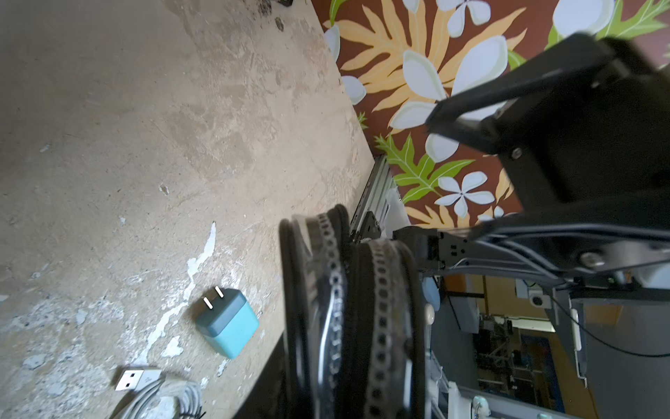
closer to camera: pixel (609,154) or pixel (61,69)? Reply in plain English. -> Of pixel (609,154) and pixel (61,69), nearest the camera position is pixel (609,154).
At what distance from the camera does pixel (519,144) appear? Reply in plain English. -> The depth of pixel (519,144) is 5.8 inches.
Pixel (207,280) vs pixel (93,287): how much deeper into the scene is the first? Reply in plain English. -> The depth offset of pixel (207,280) relative to pixel (93,287) is 2.6 inches.
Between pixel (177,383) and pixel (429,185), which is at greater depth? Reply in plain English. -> In terms of distance to the camera, between pixel (177,383) and pixel (429,185) the larger belongs to pixel (429,185).
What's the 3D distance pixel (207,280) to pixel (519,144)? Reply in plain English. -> The 3D distance between pixel (207,280) and pixel (519,144) comes to 10.9 inches.
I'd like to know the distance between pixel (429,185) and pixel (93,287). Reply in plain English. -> The direct distance between pixel (429,185) and pixel (93,287) works out to 27.1 inches.
